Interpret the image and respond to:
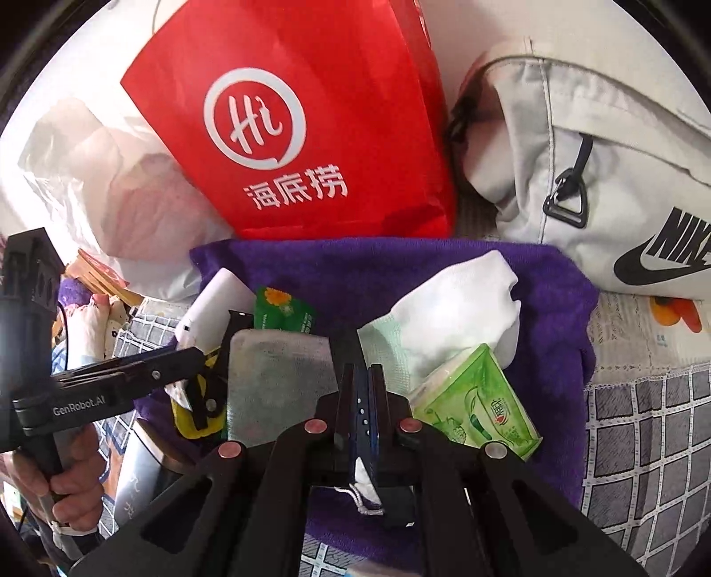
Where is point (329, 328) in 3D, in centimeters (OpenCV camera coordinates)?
(-2.5, 2.1, 22.2)

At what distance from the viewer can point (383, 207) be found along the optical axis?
19.5cm

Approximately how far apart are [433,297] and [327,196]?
114 mm

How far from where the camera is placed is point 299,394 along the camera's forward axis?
16.7 centimetres

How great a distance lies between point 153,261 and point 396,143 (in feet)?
0.93

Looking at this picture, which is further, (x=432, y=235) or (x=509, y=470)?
(x=432, y=235)

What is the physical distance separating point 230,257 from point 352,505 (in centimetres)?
26.4

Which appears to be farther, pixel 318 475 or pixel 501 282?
pixel 501 282

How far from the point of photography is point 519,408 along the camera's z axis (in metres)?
0.12

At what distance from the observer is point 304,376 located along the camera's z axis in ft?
0.56

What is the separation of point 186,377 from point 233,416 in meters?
0.04

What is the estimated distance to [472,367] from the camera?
122 millimetres

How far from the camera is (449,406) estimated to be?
114 millimetres

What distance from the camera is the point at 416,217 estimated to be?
0.642 ft

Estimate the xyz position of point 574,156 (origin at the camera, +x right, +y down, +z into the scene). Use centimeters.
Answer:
(13.4, -9.2, 11.4)

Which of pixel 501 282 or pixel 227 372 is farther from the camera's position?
pixel 227 372

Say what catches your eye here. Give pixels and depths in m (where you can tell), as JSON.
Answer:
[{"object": "black strap", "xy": [353, 350], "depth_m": 0.159}, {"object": "grey Nike bag", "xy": [600, 155]}, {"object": "tissue pack", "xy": [479, 400], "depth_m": 0.118}]

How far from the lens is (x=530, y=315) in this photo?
15.8 cm
